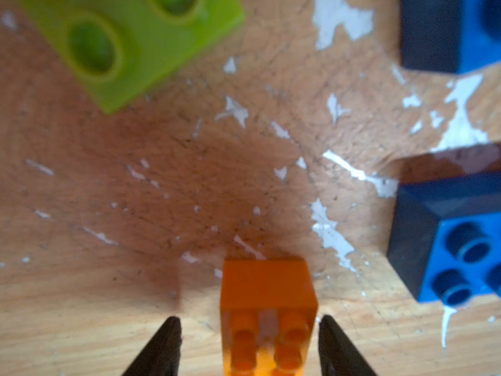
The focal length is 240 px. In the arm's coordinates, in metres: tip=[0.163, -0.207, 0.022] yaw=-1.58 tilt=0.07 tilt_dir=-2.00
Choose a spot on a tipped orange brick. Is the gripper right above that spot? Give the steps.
Tipped orange brick: at (267, 287)
Where the gripper would land: (247, 307)
Offset right in the picture: about 0.006 m
Offset up in the picture: about 0.025 m
Picture right, in the arm's axes = (cos(yaw), sin(yaw)) = (cos(-1.58), sin(-1.58)) = (-0.009, -1.000)
Picture up, in the arm's axes = (-sin(yaw), cos(yaw)) = (1.000, -0.009)
Move = offset right * picture right + offset up * picture up = 0.006 * (-0.009, -1.000) + 0.025 * (1.000, -0.009) = (0.025, -0.006) m
Target = tip + move = (0.163, -0.207) + (0.025, -0.006) = (0.188, -0.213) m
Length of the move = sqrt(0.025^2 + (-0.006)^2) = 0.026 m
Lined up (within 0.02 m)? 0.026 >= 0.02, so no
